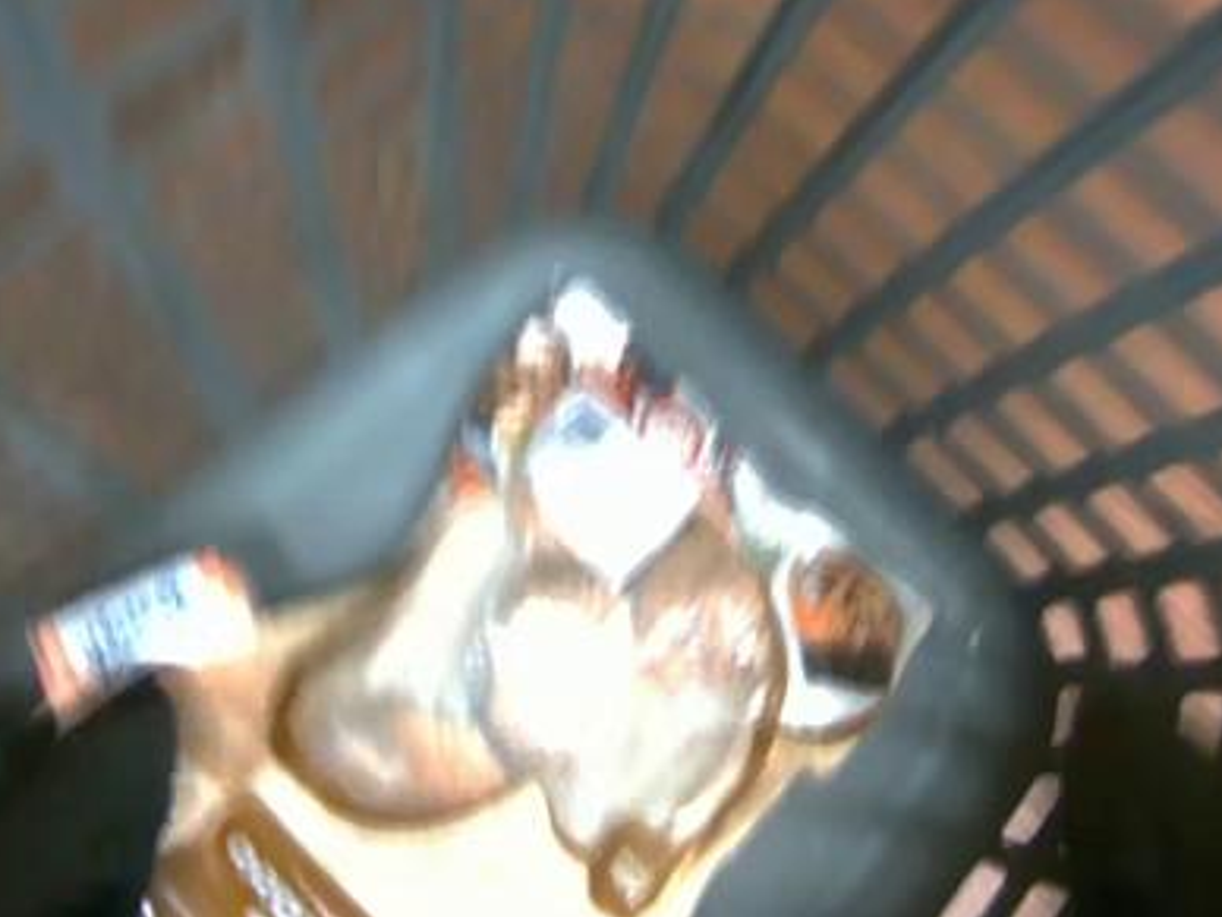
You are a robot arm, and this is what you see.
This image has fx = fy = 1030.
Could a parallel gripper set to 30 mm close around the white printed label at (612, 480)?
No

